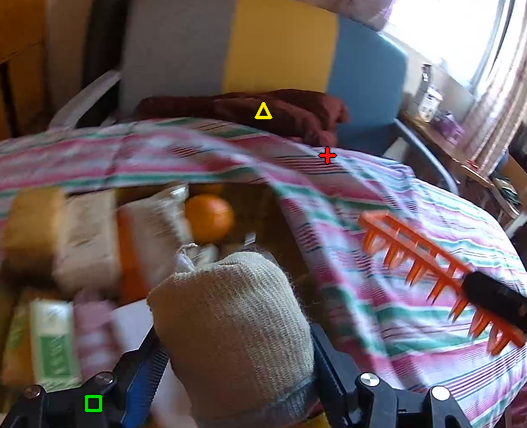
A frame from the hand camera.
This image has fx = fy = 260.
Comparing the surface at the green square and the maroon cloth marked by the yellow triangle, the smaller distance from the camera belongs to the surface at the green square.
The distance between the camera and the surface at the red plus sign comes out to 486 millimeters.
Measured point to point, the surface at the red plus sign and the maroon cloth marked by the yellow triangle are 241 millimeters apart.
